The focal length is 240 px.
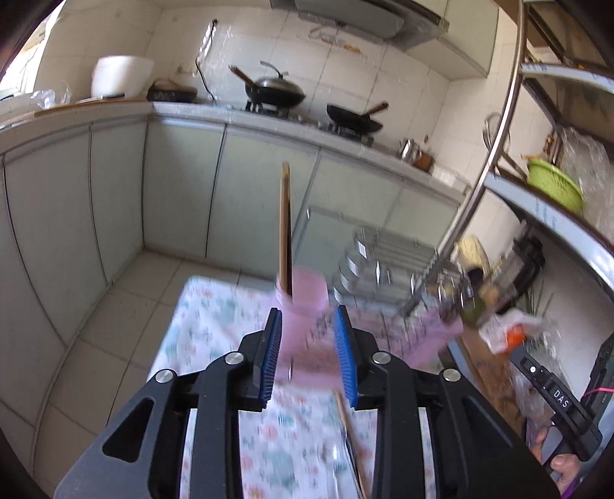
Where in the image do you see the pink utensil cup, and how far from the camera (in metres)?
(303, 292), 0.254 metres

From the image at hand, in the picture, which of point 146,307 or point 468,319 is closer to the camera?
point 468,319

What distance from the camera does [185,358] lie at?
0.284 metres

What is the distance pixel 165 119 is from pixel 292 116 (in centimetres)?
77.9

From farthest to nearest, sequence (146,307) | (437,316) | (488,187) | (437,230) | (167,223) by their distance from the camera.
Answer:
(437,230)
(167,223)
(146,307)
(488,187)
(437,316)

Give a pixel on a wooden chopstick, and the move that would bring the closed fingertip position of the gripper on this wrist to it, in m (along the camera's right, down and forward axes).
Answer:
(344, 418), offset (0.053, 0.202, 0.145)

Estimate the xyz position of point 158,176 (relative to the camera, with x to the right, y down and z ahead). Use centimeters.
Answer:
(-67.3, -34.7, 87.1)

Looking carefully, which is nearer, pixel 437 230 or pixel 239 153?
pixel 239 153

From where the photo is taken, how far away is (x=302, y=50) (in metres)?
1.032

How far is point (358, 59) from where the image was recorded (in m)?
1.070

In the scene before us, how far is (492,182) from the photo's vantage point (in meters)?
0.457

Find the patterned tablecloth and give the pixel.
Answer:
(215, 319)

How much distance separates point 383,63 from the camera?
1.079 m

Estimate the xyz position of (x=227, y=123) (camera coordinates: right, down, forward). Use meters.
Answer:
(-0.314, -0.509, 0.793)

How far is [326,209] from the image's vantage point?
40.23 inches

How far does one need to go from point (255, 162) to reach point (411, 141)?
2.902 feet

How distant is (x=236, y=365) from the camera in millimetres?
72

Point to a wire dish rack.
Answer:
[384,265]

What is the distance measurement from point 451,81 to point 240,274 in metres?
1.891

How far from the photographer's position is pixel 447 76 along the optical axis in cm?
106.2

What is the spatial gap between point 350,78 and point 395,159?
72.5 cm
